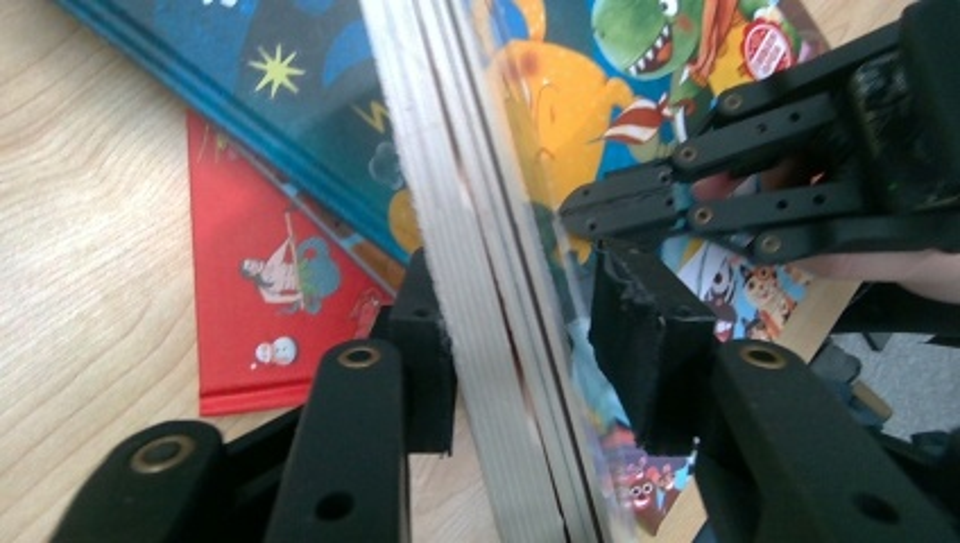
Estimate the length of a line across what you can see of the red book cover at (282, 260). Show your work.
Real size ≈ 5.1 cm
Edge pixels: (196, 264), (349, 258)
Apparent size = √((349 - 196)² + (264 - 258)²) = 153 px
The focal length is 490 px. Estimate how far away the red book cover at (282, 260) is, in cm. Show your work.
Depth = focal length · real size / apparent size = 490 · 5.1 / 153 = 16.3 cm
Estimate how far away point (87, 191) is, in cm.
16.6
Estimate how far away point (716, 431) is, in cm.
7.3
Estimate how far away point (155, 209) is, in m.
0.172
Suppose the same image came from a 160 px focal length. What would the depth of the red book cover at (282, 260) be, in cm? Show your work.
Depth = focal length · real size / apparent size = 160 · 5.1 / 153 = 5.3 cm
